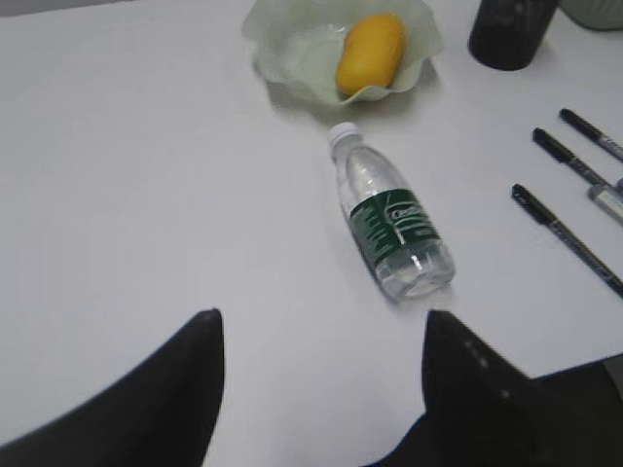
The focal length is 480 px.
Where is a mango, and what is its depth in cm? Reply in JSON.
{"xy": [373, 53], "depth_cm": 49.2}
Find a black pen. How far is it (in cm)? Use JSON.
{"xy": [596, 135], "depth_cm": 49.6}
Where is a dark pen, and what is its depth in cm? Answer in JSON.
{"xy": [541, 214], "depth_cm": 44.0}
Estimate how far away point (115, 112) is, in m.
0.51
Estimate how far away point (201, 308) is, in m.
0.39
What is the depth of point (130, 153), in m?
0.48
